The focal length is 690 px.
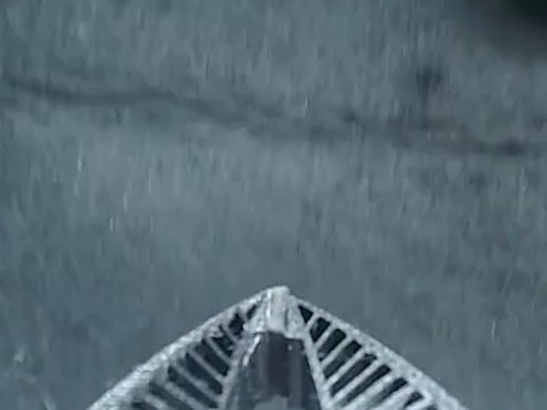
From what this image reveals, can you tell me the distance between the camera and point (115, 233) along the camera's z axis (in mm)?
175

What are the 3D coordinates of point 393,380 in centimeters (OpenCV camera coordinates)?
(1.8, 2.6, 10.0)

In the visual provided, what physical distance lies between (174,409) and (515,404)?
10.2 centimetres

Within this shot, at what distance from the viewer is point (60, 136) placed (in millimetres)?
183

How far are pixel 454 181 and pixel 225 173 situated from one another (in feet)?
0.205

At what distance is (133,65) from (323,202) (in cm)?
6.4

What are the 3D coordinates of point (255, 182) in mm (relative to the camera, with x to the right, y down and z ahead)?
(-5, -6, 182)

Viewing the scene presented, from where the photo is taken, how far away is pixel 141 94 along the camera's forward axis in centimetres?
18.9

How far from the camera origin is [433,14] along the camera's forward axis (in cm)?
20.9

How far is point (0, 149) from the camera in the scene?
7.14 inches

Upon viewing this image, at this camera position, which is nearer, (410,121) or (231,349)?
(231,349)

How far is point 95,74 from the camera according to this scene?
0.191 meters

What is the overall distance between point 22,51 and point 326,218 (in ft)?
0.303

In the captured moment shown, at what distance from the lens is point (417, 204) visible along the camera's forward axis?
184 mm

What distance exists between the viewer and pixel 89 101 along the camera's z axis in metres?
0.187

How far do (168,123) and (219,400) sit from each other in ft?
0.335

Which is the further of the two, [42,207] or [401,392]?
[42,207]

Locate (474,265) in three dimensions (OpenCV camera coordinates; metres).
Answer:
(0.053, 0.016, 0.178)

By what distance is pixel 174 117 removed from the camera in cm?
18.7

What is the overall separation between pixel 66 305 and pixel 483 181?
0.112 metres
